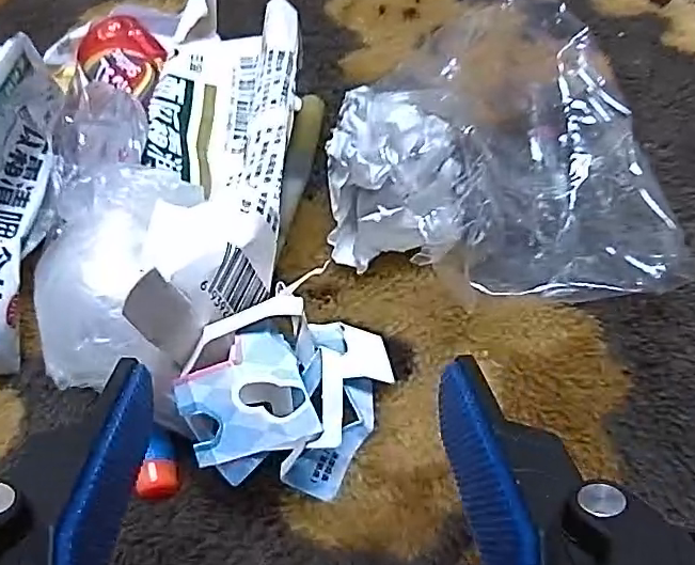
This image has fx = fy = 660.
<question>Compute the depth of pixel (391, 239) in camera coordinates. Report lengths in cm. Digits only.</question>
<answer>18.8</answer>
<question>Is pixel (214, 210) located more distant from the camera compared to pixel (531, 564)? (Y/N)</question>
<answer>Y</answer>
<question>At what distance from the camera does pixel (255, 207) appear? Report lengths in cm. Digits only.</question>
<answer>16.2</answer>
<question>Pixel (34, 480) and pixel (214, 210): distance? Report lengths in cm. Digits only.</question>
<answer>7.9</answer>
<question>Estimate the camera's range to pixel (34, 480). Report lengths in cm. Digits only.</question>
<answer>8.0</answer>
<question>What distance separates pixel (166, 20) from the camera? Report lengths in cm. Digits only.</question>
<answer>27.8</answer>
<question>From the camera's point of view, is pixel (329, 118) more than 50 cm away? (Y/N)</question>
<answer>N</answer>
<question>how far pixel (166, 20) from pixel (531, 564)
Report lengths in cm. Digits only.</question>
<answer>27.7</answer>
